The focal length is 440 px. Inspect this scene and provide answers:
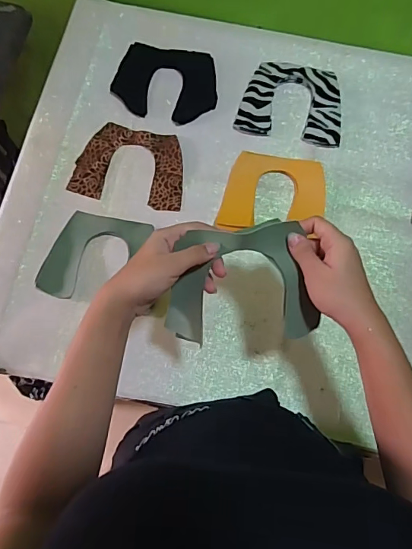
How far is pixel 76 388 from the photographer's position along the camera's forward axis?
1.256ft

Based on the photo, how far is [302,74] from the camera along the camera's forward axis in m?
0.674

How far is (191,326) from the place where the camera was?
0.458 m

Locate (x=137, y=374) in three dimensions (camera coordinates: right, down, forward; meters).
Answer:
(-0.090, 0.132, 0.577)

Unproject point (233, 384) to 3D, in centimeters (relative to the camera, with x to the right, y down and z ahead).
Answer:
(3.7, 14.5, 57.6)

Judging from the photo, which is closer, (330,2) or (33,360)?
(33,360)

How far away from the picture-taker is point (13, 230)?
620 millimetres

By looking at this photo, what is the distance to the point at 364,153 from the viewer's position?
0.650 metres

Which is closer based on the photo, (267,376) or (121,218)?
(267,376)

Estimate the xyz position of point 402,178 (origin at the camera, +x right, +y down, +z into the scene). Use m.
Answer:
(0.291, -0.142, 0.645)

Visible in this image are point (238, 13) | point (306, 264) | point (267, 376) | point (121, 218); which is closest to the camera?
point (306, 264)

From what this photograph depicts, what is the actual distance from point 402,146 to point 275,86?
0.213m

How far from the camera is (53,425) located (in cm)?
37.1

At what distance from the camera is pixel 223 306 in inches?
23.47

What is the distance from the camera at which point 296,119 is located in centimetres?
65.9

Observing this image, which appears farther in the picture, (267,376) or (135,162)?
(135,162)

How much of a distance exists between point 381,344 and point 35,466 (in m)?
0.311

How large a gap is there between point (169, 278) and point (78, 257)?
0.248 meters

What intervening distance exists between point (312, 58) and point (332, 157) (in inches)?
6.87

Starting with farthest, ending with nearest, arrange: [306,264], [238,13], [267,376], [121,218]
1. [238,13]
2. [121,218]
3. [267,376]
4. [306,264]

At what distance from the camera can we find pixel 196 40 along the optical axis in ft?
2.307

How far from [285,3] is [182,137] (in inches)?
10.25

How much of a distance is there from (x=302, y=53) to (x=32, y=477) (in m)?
0.686
